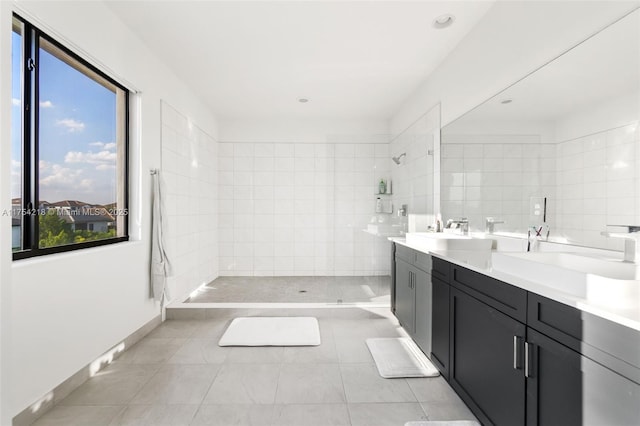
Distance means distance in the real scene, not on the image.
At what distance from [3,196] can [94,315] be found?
1509 mm

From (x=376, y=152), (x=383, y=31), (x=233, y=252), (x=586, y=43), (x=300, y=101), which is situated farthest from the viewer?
(x=233, y=252)

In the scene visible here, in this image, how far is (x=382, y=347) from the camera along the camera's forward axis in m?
2.94

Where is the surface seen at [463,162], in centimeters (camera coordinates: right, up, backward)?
(123, 43, -300)

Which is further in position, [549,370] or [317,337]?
[317,337]

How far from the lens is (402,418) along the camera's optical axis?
6.38ft

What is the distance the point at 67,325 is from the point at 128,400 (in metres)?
0.59

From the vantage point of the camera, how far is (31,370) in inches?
73.2

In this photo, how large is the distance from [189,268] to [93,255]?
187cm

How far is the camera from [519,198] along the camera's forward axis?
2.30 meters

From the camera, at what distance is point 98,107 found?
2.64m

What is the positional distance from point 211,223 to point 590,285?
4.67 meters

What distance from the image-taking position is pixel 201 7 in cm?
253

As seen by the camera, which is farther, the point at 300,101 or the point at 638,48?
the point at 300,101

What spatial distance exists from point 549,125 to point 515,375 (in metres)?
1.39

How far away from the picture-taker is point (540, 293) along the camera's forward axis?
1319 millimetres

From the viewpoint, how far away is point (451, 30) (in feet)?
9.20

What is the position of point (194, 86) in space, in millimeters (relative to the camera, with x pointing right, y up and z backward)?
(-1478, 1490, -4121)

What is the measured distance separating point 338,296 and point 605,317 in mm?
3083

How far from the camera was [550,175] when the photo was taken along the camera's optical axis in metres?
2.01

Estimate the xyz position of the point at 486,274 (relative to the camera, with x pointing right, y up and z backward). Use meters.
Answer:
(0.81, -0.30, -1.71)

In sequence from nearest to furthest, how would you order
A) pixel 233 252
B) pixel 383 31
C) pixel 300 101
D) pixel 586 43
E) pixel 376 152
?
pixel 586 43 < pixel 383 31 < pixel 376 152 < pixel 300 101 < pixel 233 252

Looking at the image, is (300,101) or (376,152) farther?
(300,101)
